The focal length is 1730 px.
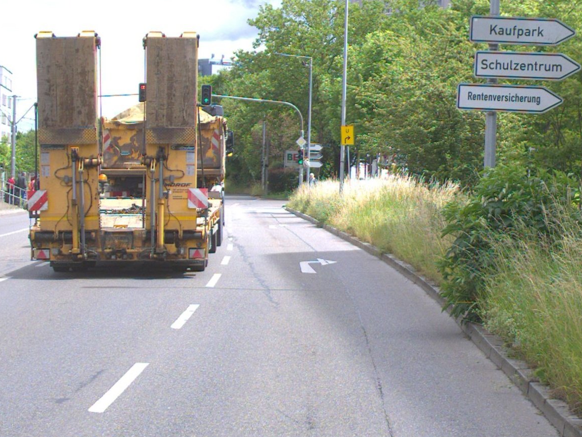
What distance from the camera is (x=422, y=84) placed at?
55133 mm

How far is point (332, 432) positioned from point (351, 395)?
185 cm

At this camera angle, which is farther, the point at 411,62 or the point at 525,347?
the point at 411,62

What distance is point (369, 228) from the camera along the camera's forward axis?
39.8 m

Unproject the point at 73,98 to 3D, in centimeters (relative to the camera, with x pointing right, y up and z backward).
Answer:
(-302, 166, -2406)

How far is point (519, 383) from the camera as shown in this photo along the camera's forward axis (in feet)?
42.2

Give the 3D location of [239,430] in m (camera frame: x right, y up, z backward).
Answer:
(-0.32, -1.29, -10.60)

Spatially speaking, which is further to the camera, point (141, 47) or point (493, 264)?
point (141, 47)

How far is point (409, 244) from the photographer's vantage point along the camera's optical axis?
30.2 m

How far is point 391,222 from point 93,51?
1321cm

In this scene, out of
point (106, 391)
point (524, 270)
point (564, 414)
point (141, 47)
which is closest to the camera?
point (564, 414)

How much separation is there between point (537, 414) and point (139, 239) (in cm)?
1384

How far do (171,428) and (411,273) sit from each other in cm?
1607

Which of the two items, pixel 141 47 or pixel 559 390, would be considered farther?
pixel 141 47

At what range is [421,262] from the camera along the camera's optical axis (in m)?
27.5

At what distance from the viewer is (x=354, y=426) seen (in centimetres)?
1087

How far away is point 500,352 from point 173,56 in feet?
34.8

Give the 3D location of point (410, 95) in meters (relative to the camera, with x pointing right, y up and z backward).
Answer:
(4.02, 4.12, -58.16)

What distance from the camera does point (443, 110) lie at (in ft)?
191

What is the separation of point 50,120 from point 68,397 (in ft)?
40.3

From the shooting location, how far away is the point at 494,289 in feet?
52.3

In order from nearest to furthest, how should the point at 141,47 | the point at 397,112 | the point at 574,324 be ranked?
the point at 574,324
the point at 141,47
the point at 397,112

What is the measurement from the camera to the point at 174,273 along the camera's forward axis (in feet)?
84.2
